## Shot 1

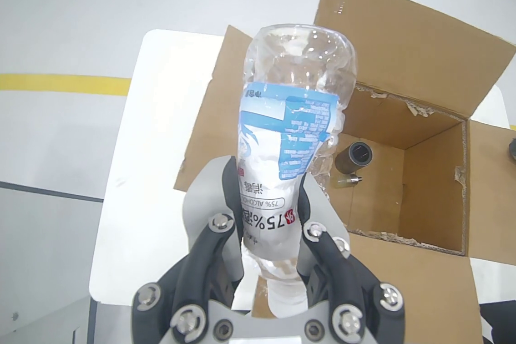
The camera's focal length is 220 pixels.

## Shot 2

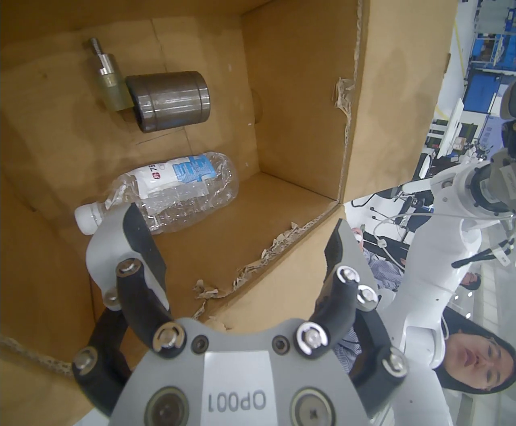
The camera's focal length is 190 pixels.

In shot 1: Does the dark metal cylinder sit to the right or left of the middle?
right
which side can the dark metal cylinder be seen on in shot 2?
left
